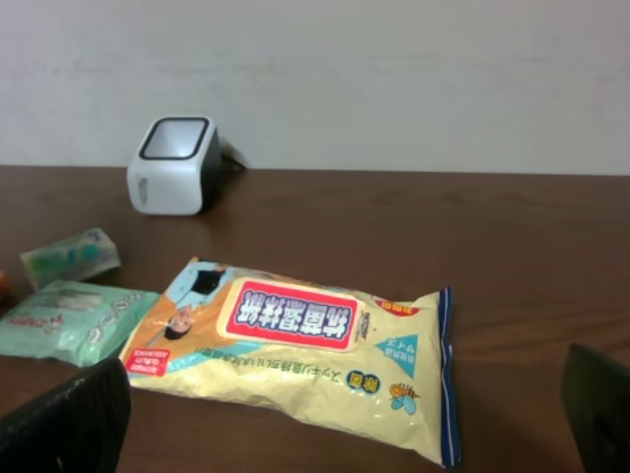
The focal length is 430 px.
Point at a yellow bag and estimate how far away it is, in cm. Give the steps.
Location: (252, 337)
Edges: (158, 303), (449, 377)
Size in pixels = √((449 − 158)² + (377 − 303)²) = 300 px
Physical size ≈ 20.0 cm
Distance from the camera = focal length × physical size / size in pixels = 430 × 20.0 / 300 = 28.7 cm
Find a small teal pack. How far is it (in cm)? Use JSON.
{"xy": [71, 323], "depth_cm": 30.5}
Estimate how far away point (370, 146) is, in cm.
59.2
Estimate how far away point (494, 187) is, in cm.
55.7
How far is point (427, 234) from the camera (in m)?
0.461
